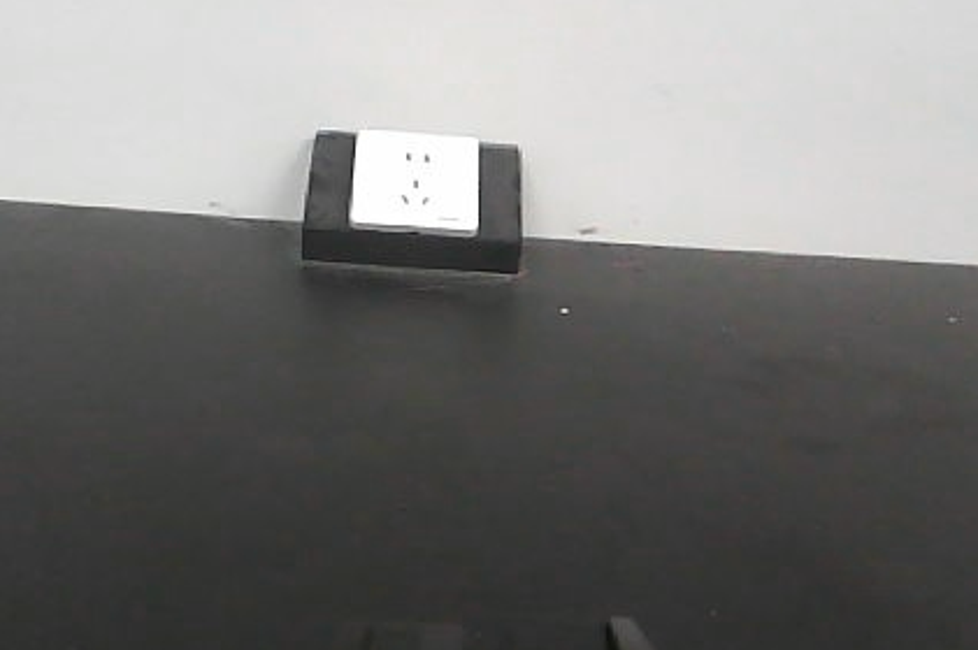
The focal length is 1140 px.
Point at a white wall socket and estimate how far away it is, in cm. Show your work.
Location: (416, 182)
Opposite edges: (354, 177), (479, 188)
Apparent size = sqrt((479 - 354)^2 + (188 - 177)^2) = 125 px
Real size ≈ 8.6 cm
Depth = focal length * real size / apparent size = 1140 * 8.6 / 125 = 78.4 cm
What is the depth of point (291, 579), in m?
0.436
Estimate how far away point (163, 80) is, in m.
0.804
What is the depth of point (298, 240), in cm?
80.7
